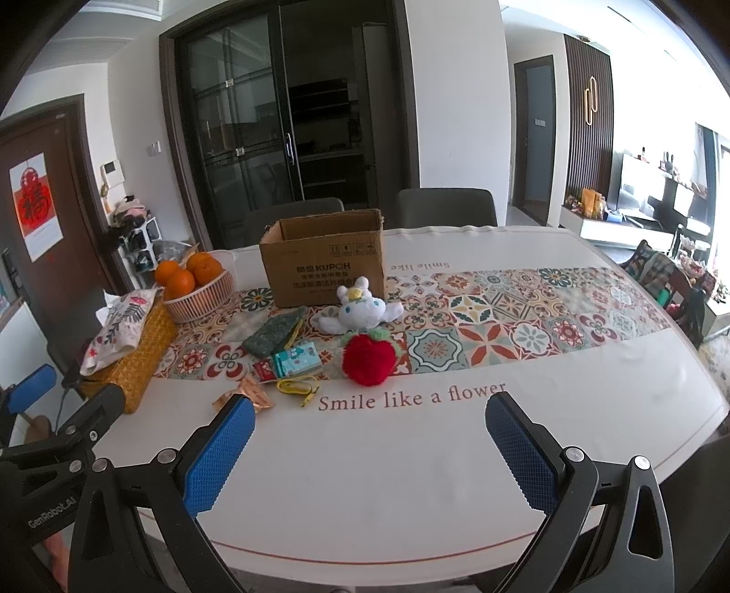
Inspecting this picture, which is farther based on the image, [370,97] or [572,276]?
[370,97]

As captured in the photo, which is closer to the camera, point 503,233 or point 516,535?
point 516,535

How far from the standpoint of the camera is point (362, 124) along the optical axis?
4.949 ft

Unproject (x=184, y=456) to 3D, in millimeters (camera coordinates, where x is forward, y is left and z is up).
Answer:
(64, 57, -44)

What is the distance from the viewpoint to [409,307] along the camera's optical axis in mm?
545

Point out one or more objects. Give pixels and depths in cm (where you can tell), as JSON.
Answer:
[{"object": "open cardboard box", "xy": [326, 264], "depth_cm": 50.9}, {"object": "brown snack bag", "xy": [250, 395]}, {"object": "white plush toy", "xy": [361, 308], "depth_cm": 47.5}, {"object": "red fluffy strawberry plush", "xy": [367, 357], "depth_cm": 38.7}, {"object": "teal tissue pack", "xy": [296, 358], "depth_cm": 42.2}, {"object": "green patterned pouch", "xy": [272, 334], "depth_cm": 47.3}]

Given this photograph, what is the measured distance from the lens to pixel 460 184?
1521 millimetres

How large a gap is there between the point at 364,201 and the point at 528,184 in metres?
2.397

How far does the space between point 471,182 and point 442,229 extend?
3.087ft

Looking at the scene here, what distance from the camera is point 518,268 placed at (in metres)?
0.633

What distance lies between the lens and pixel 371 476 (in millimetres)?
294

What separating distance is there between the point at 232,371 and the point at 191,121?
1857 millimetres

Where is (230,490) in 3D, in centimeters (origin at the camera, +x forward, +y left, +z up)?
(27.7, 17.8, -22.6)

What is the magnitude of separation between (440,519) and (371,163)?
74.50 inches

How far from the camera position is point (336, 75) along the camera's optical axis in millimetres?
2484

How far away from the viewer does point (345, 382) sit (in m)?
0.414

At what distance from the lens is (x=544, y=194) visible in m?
2.961

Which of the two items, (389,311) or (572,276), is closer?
(389,311)
